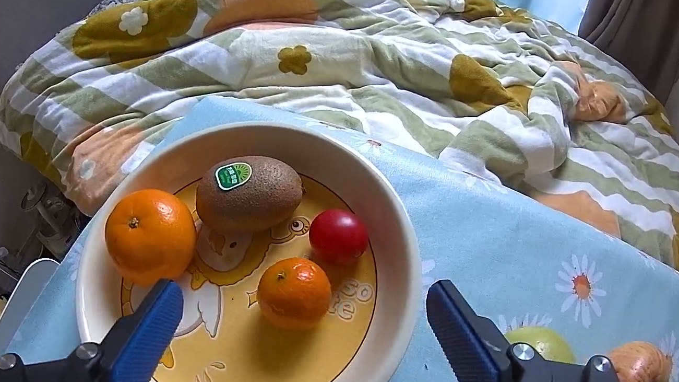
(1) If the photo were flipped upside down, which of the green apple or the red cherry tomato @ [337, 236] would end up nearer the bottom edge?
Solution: the red cherry tomato
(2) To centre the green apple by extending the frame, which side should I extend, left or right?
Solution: right
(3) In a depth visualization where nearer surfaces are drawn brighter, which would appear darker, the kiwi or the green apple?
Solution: the kiwi
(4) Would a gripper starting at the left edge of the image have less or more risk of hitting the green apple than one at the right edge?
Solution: less
